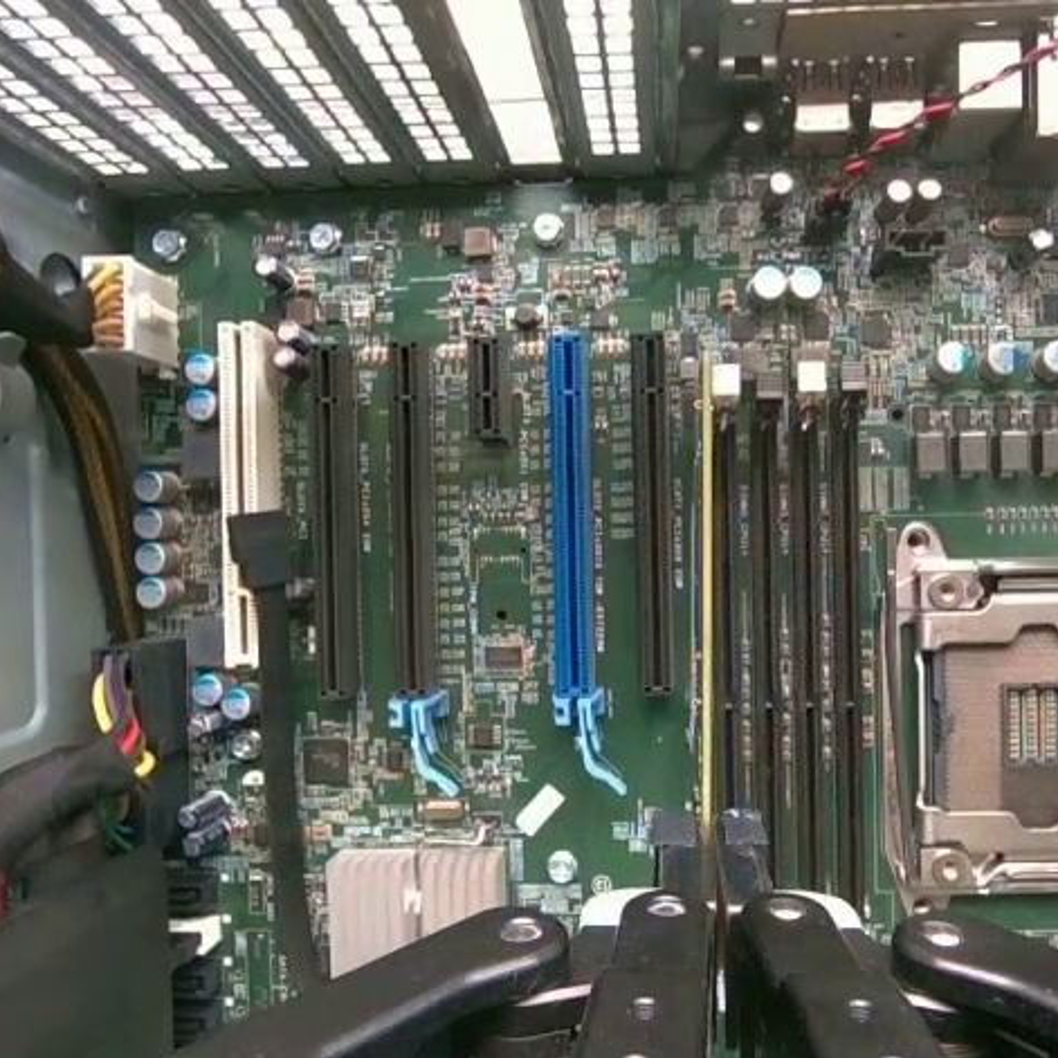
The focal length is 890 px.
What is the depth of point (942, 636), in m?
0.22
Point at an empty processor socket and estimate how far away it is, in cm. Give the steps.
Position in the image: (1032, 719)
Opposite edges: (1033, 558), (1039, 890)
Size in the image = sqrt((1039 - 1033)^2 + (890 - 558)^2) = 332 px
True size ≈ 8.4 cm
Depth = focal length * true size / size in the image = 890 * 8.4 / 332 = 22.5 cm
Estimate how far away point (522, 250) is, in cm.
22.9
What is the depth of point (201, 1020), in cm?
22.6
